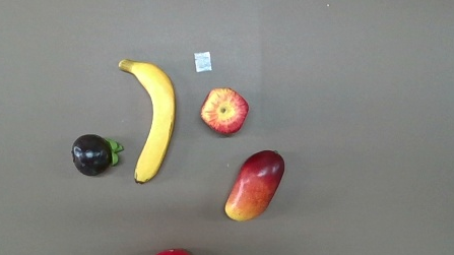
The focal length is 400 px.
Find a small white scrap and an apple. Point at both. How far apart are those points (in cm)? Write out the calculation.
Small white scrap: pixel (202, 59), depth ≈ 62.0 cm
Apple: pixel (225, 108), depth ≈ 56.8 cm
Difference across the image ≈ 9.0 cm
Depth difference = 62.0 − 56.8 = 5.2 cm
Straight-line distance = √(difference across the image² + depth difference²) = √(9.0² + 5.2²) = 10.4 cm
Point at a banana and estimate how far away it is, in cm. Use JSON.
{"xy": [150, 75], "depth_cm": 59.2}
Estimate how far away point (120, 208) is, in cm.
63.7
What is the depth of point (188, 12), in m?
0.613
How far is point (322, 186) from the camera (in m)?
0.645
